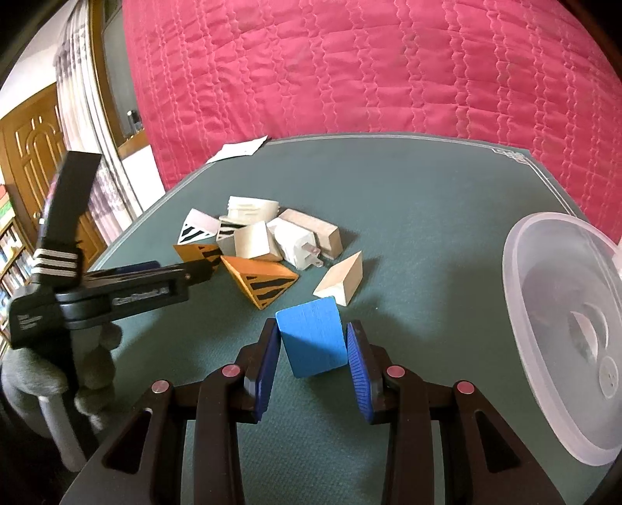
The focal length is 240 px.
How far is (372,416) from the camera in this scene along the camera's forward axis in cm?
6.3

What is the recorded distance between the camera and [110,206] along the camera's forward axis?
4.478ft

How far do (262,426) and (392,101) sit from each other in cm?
56.2

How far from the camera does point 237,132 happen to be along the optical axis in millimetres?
576

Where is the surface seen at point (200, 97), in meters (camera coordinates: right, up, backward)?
(-0.332, 0.489, -0.529)

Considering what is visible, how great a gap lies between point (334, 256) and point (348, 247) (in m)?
0.02

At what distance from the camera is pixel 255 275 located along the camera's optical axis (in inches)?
6.29

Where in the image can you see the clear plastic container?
(559, 318)

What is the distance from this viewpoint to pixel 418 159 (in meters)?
0.33

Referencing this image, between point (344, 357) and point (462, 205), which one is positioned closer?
point (344, 357)

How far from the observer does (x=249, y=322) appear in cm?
16.9

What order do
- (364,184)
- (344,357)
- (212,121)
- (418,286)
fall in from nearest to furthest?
(344,357), (418,286), (364,184), (212,121)

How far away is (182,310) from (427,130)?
0.54 m

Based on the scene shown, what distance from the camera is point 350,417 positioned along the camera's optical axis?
0.11 metres

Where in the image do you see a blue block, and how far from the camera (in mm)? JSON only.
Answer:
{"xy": [314, 339], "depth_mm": 114}

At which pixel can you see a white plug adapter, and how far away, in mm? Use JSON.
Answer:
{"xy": [297, 244], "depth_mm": 181}

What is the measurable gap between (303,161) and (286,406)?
0.37 m

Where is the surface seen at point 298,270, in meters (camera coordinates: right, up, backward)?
(-0.011, -0.007, -0.199)

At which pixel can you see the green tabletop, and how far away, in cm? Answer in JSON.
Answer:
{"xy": [428, 217], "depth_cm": 22.0}

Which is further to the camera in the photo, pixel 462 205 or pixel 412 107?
pixel 412 107

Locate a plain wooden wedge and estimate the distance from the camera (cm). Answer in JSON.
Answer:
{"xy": [341, 278], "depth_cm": 15.4}

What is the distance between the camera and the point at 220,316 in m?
0.18
